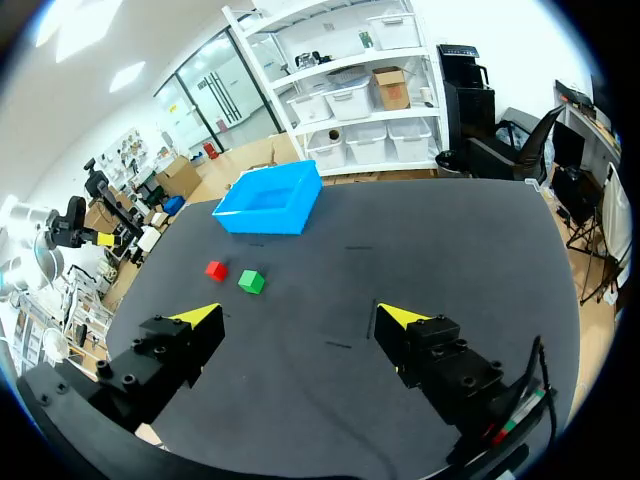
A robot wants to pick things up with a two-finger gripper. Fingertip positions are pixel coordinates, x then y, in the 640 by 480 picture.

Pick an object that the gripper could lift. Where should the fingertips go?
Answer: [[248, 303], [260, 267]]

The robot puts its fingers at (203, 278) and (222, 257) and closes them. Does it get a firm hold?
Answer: No

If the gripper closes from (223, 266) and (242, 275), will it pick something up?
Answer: No

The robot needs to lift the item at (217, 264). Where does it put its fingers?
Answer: [[210, 282], [226, 262]]

